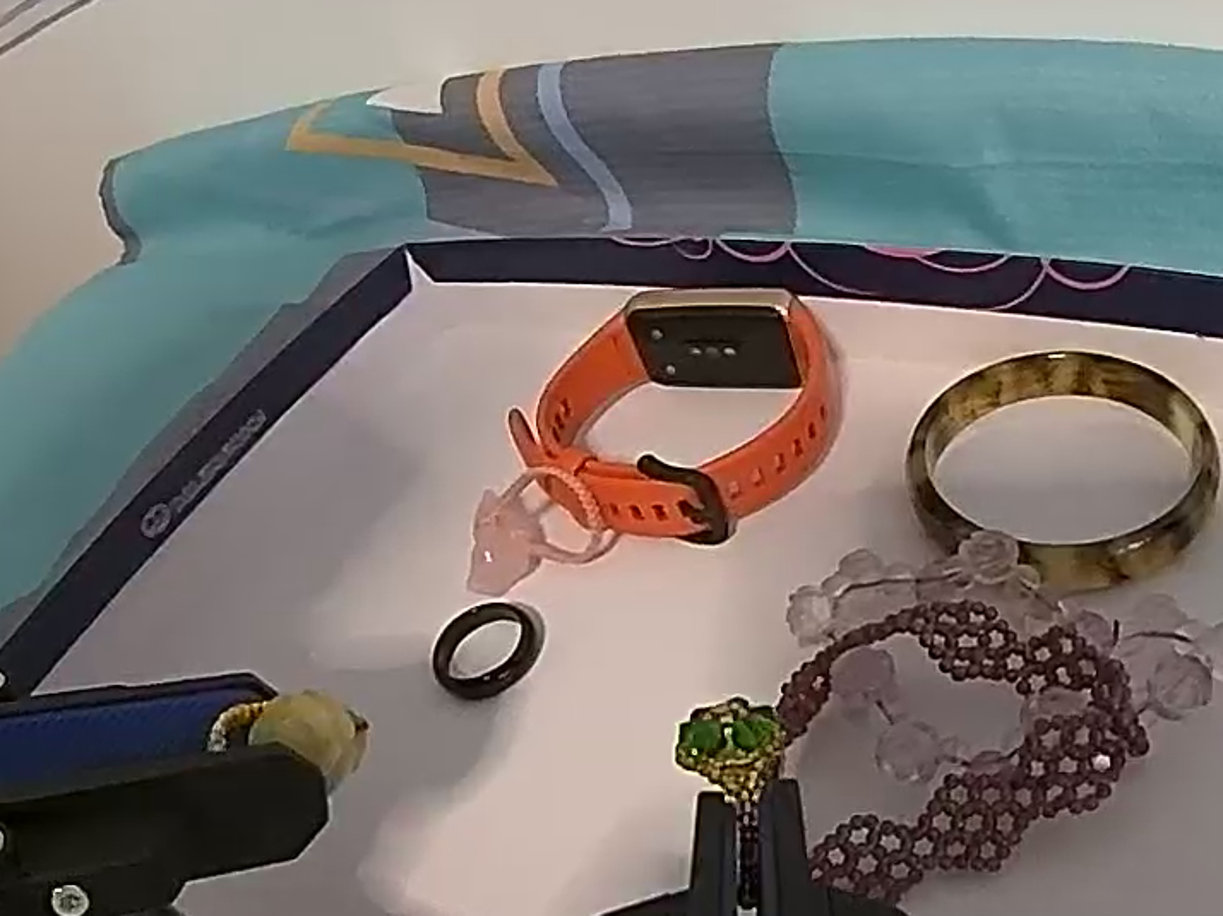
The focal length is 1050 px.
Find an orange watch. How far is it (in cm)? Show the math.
Position in the image: (687, 339)
Opposite edges: (518, 451), (835, 385)
Apparent size = sqrt((835 - 518)^2 + (451 - 385)^2) = 324 px
Real size: about 6.9 cm
Depth = focal length * real size / apparent size = 1050 * 6.9 / 324 = 22.4 cm
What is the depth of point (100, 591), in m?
0.225
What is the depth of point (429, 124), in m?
0.367
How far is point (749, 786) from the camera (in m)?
0.123
